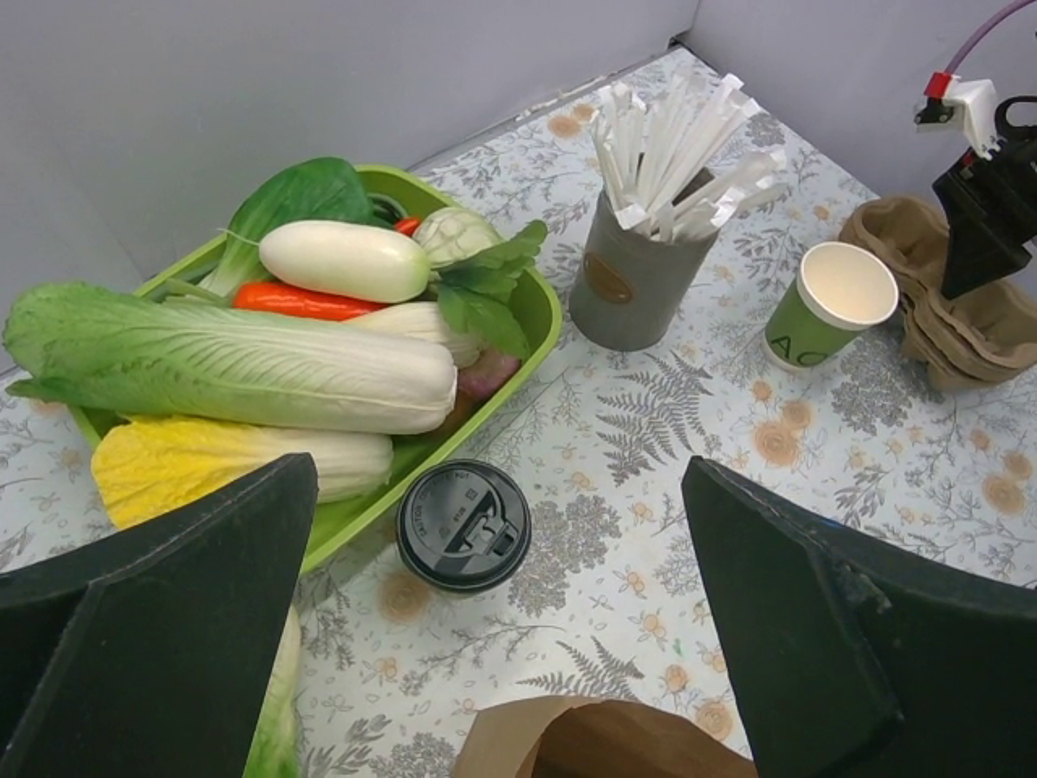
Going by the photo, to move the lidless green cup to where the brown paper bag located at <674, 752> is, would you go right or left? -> left
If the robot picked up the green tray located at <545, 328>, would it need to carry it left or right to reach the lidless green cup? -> right
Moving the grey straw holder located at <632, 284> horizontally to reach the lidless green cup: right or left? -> right
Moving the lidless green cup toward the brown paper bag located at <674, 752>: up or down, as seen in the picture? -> down
